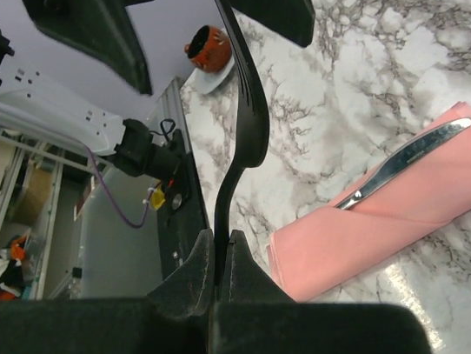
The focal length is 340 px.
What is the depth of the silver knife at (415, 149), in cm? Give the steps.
Real span: about 13.5 cm
Edge pixels: (334, 206), (461, 118)
Span in pixels = sqrt((461 - 334)^2 + (206 - 118)^2) = 155 px
Depth = focal length * real span / span in pixels = 340 * 13.5 / 155 = 29.6 cm
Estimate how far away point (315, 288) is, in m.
0.336
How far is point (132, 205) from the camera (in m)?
0.805
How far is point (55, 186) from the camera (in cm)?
243.2
